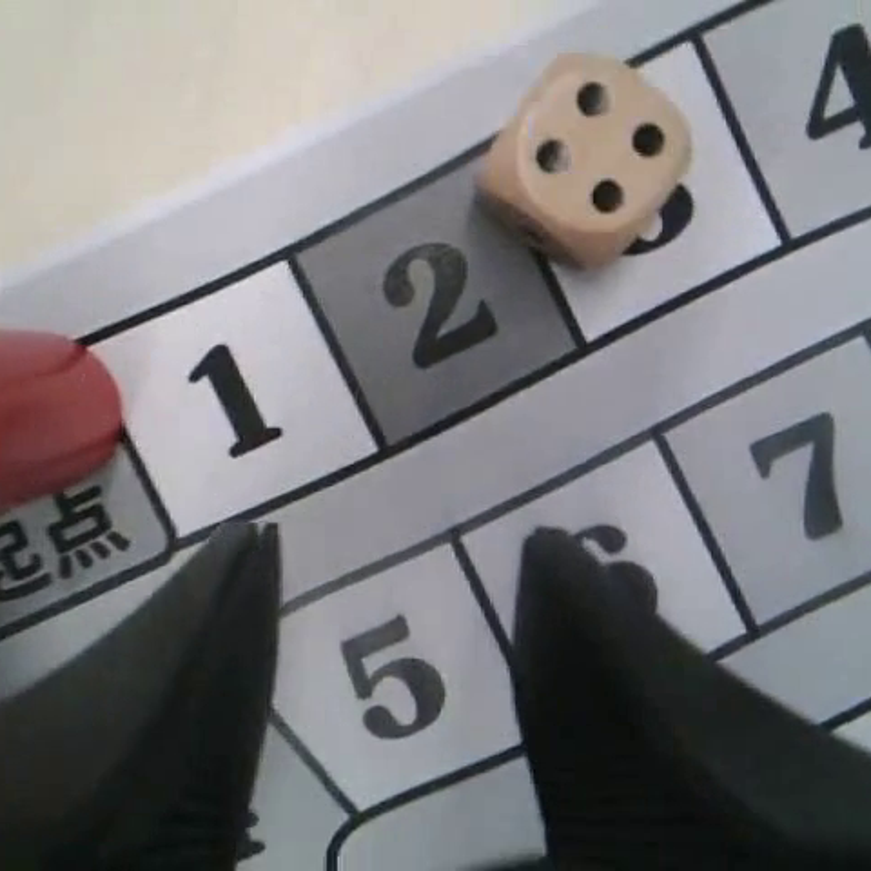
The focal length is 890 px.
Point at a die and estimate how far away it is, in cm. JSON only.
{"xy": [588, 156], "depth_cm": 14.9}
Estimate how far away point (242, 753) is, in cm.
10.1
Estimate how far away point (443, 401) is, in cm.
18.0
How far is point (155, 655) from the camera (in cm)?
8.0
